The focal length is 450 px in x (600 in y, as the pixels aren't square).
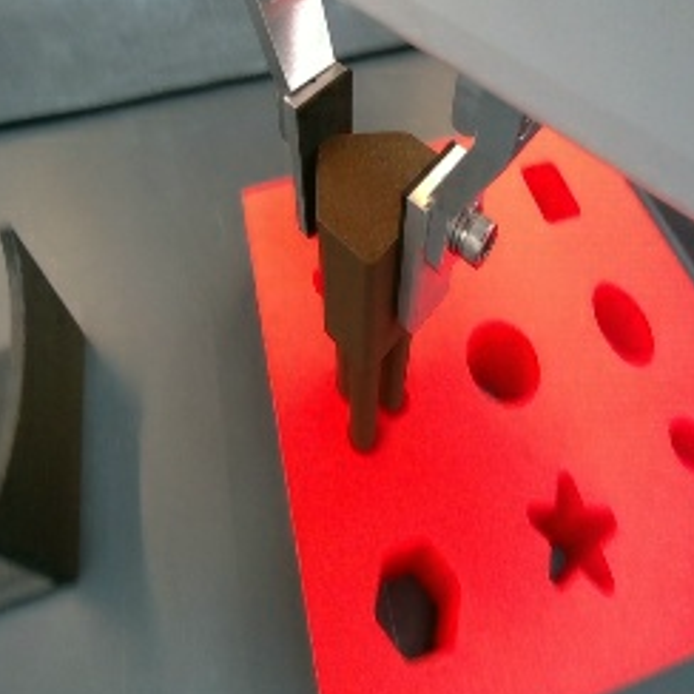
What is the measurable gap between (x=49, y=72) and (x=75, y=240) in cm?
13.0

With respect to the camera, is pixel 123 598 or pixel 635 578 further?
pixel 123 598

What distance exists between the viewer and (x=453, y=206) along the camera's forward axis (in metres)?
0.11

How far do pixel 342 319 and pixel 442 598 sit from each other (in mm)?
118

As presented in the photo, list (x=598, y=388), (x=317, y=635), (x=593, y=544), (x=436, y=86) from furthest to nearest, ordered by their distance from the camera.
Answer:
(x=436, y=86) → (x=598, y=388) → (x=593, y=544) → (x=317, y=635)

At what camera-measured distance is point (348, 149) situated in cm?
13.6

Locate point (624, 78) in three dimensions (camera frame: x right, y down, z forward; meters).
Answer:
(0.037, -0.027, 0.059)

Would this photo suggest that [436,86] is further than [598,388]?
Yes

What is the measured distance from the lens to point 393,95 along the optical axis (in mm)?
381

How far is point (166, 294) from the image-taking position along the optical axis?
296 mm

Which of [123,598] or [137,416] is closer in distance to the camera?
[123,598]

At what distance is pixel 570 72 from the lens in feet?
0.21

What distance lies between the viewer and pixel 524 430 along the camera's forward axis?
204 millimetres

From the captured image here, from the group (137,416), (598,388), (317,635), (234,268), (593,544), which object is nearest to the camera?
(317,635)

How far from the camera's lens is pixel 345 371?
0.642ft

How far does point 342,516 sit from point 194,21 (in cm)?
34.1

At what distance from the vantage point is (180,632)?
215 millimetres

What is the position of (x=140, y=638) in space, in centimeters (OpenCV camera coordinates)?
(-10.0, 10.6, 21.3)

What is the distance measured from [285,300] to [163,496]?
106 mm

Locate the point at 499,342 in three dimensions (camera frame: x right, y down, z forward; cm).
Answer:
(8.1, -0.2, 23.6)

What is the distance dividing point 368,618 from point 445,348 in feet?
0.33

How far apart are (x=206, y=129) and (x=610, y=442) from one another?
330 mm

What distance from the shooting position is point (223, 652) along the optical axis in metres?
0.21
